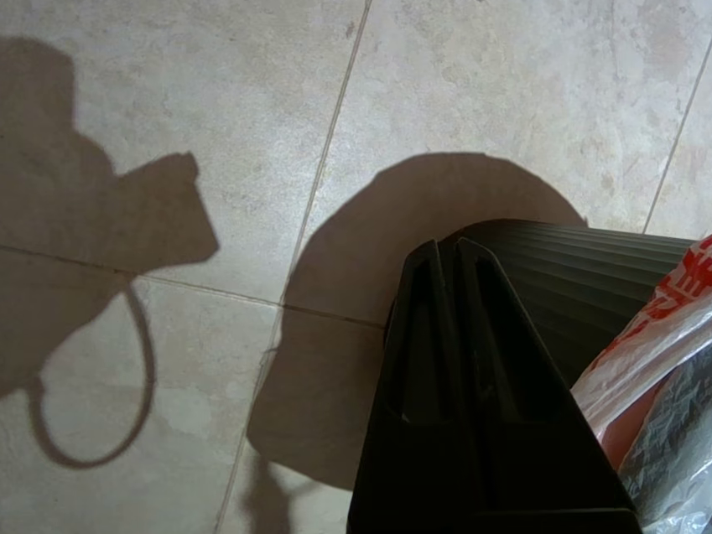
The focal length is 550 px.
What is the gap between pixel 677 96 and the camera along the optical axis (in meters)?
0.466

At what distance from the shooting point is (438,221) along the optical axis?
1.377ft

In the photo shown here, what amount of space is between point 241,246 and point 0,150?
0.473 ft

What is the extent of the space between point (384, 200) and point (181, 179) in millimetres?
139

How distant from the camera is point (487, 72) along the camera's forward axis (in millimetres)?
405

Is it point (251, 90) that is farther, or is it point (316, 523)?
point (316, 523)

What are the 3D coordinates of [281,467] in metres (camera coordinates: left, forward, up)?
(0.058, 0.428, -0.156)

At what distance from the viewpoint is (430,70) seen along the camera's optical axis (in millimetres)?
392

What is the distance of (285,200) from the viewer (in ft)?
1.252

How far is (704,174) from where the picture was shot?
1.627 feet

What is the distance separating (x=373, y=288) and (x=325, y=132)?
0.393 feet

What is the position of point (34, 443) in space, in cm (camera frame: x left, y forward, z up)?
(21.0, 37.2, -11.6)

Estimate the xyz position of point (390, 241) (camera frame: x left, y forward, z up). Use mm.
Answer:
(-26, 412, 19)

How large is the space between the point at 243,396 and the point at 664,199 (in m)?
0.413

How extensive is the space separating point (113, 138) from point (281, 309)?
0.152m

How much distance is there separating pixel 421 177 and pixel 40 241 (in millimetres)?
252

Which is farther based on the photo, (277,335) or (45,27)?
(277,335)

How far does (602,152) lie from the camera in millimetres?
455

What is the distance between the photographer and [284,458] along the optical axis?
427 mm

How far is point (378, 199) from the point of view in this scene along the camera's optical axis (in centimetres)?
40.2
